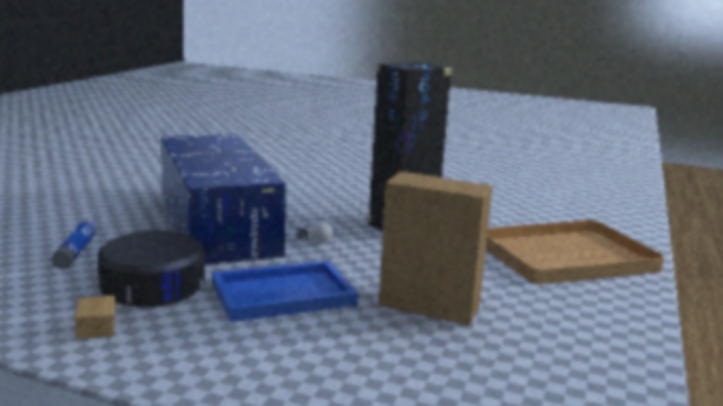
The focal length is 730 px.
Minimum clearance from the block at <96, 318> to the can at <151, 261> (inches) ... 0.6
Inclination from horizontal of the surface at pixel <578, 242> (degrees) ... 2
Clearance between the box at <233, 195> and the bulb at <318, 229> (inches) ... 0.7
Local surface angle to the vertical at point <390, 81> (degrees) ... 0
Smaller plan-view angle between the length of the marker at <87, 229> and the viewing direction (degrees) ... 5
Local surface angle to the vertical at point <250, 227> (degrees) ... 0
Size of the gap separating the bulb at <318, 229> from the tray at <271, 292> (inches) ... 2.3
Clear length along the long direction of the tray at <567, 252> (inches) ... 5.4
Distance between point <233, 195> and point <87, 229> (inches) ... 5.9
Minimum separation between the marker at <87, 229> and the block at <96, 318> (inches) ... 3.8
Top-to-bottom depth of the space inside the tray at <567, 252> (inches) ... 0.5
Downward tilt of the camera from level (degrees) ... 18
